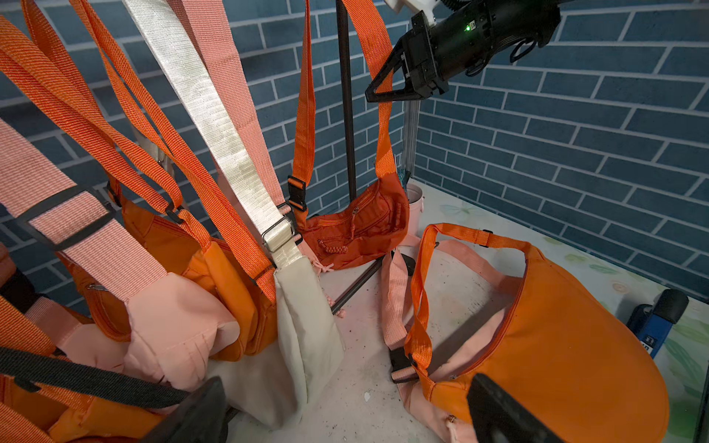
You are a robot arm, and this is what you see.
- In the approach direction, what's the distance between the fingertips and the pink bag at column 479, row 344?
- 18.3 centimetres
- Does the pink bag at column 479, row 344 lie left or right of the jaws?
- Right
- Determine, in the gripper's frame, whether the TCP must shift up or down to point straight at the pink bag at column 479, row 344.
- Down
